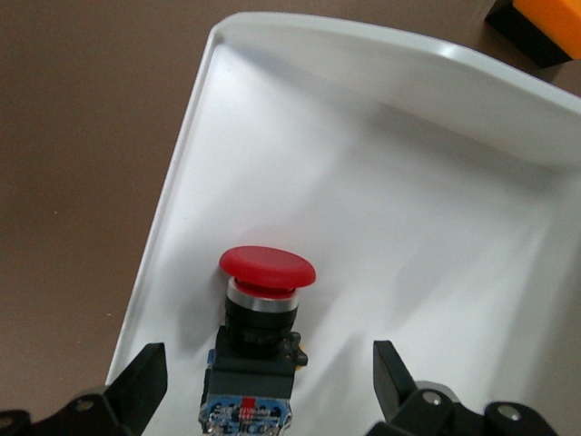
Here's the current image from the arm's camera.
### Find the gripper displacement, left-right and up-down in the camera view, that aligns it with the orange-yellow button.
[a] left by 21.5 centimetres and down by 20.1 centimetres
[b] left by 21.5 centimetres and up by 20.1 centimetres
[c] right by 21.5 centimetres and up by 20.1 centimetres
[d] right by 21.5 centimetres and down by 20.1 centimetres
[c]

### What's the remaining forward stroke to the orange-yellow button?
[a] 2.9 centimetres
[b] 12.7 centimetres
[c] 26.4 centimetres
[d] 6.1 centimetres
[b]

